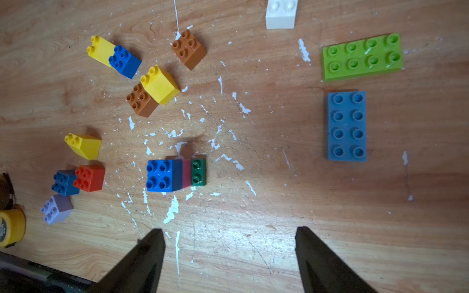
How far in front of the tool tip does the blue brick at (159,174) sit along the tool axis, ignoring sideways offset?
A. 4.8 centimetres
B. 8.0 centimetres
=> B
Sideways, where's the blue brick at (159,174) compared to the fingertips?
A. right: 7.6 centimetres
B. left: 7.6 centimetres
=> B
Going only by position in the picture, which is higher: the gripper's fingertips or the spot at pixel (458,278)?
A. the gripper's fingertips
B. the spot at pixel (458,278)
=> A
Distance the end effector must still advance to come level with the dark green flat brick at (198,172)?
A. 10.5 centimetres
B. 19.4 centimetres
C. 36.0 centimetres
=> A
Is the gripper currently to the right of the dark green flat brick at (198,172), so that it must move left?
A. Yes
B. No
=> A
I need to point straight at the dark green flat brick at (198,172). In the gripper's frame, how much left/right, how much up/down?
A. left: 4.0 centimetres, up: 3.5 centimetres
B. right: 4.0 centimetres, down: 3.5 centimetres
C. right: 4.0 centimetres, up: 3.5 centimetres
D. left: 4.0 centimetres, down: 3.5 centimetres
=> D
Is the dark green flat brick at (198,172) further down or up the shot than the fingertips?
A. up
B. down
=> A
